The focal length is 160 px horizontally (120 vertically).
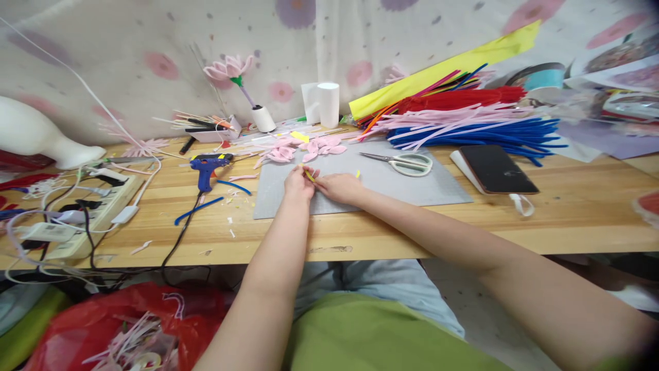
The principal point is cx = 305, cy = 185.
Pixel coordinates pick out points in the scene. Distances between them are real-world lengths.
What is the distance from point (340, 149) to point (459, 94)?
32.8 centimetres

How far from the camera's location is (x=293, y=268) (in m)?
0.247

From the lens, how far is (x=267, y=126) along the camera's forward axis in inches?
21.42

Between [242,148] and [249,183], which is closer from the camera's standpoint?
[249,183]

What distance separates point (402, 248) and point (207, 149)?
0.684m

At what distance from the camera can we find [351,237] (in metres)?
0.308

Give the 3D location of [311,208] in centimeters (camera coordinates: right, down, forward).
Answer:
(1.3, 6.6, 35.7)

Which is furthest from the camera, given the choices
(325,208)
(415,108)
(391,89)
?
(391,89)

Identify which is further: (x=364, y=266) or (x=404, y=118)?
(x=404, y=118)

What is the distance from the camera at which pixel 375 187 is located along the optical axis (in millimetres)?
374

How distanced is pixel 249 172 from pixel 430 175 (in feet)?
1.493

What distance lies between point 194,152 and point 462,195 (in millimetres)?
781

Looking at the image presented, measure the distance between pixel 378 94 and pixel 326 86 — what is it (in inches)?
6.52

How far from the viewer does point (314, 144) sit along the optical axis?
1.566 feet

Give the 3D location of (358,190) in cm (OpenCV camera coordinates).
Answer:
(9.8, 1.4, 30.3)

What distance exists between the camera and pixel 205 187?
1.392 ft

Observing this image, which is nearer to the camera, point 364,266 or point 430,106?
point 364,266

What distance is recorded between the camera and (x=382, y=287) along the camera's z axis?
1.079 ft

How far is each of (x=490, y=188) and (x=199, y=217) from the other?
0.608 m

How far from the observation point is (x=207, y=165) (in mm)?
409

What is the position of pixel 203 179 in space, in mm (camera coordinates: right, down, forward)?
(-262, -19, 419)

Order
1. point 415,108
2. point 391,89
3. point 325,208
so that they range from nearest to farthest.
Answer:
point 325,208 < point 415,108 < point 391,89

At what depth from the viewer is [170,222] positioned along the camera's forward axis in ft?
1.297
